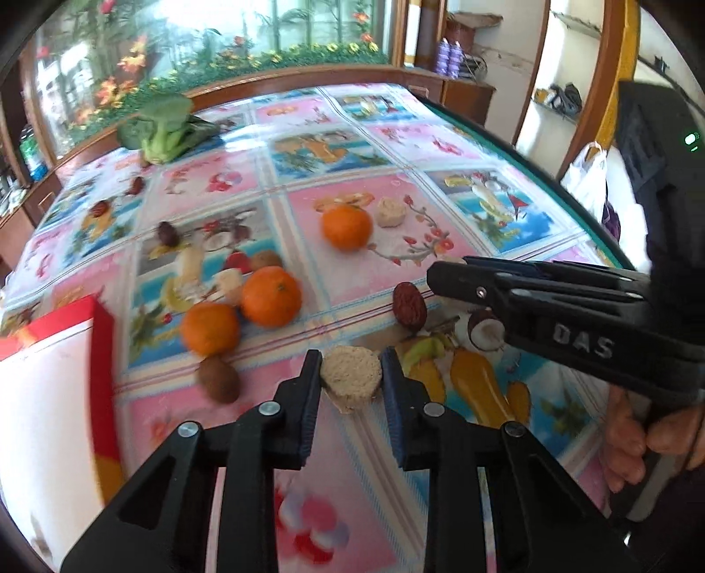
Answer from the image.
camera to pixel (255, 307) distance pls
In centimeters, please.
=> 13.3 centimeters
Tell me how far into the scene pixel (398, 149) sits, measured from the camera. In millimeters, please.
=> 299 millimeters
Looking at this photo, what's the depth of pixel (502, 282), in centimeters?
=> 9.8 centimeters
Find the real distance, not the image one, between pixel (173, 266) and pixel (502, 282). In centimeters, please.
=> 21.4 centimeters
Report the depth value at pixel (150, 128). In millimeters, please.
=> 243 millimeters
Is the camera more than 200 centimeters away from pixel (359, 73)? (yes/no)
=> No
